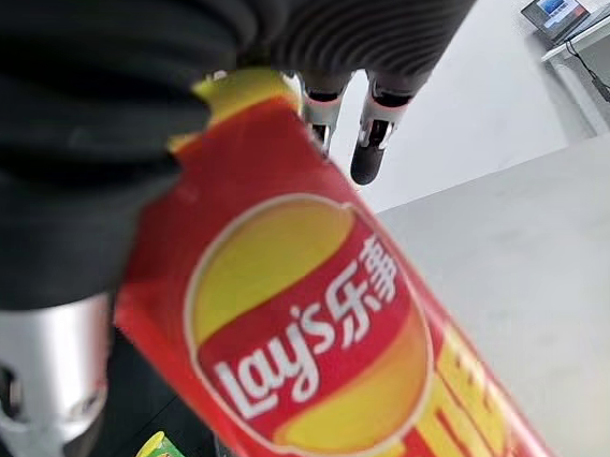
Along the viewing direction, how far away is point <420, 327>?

About 7.8 centimetres from the camera.

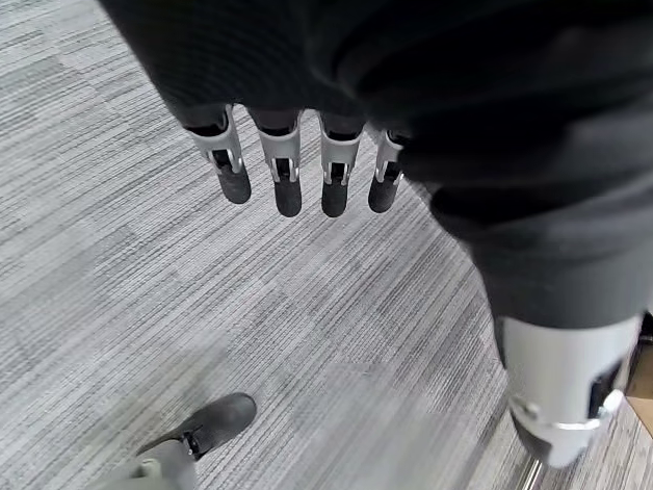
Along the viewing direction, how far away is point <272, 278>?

About 59.5 centimetres from the camera.

